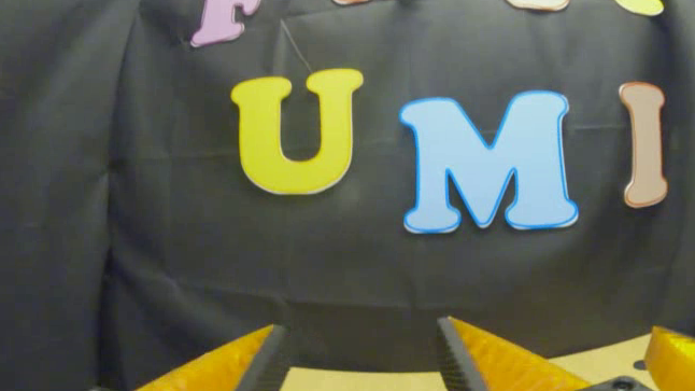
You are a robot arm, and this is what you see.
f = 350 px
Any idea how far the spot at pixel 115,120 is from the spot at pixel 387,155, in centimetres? 88.9 cm.
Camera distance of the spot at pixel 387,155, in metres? 0.779 m.
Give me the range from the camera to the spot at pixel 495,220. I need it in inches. 28.7 in.
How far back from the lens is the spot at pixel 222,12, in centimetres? 89.8 cm.
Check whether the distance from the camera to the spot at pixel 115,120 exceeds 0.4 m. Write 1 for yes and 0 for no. 1
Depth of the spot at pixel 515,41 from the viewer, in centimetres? 72.5 cm.
